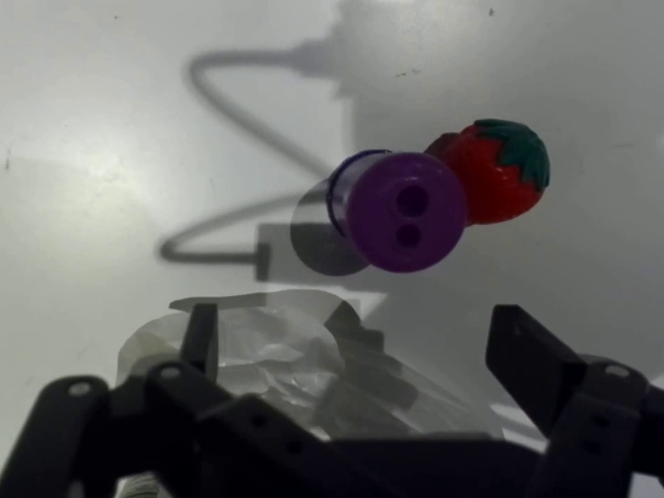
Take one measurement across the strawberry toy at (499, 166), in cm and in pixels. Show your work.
Actual size ≈ 4.3 cm
Endpoints: (478, 120), (521, 214)
Size in pixels = √((521 − 478)² + (214 − 120)²) = 103 px
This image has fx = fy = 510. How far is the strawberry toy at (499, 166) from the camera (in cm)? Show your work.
Distance from the camera = focal length × actual size ÷ size in pixels = 510 × 4.3 ÷ 103 = 21.3 cm
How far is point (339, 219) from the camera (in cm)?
21.0
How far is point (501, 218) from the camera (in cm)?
20.6
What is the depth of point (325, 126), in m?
0.234
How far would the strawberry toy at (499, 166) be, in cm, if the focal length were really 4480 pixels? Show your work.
Distance from the camera = focal length × actual size ÷ size in pixels = 4480 × 4.3 ÷ 103 = 187.0 cm
